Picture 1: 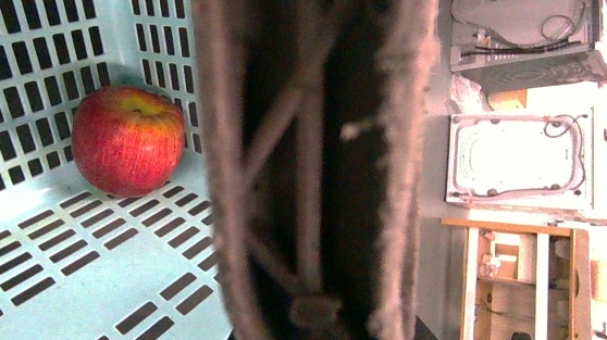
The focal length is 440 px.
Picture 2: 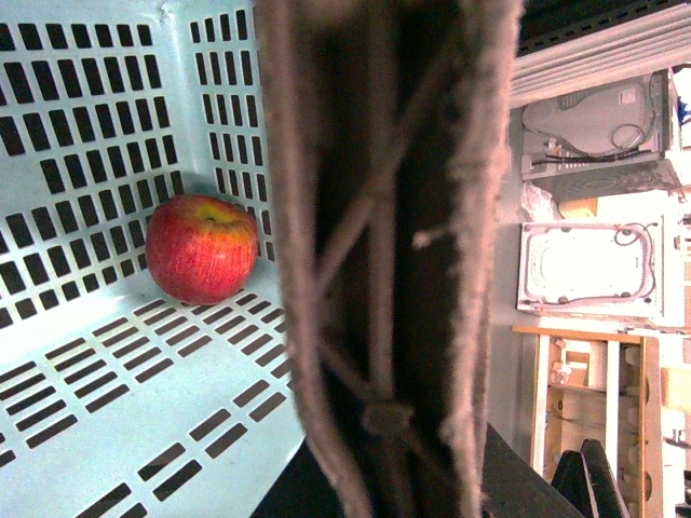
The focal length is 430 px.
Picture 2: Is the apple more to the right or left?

left

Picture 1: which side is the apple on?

left

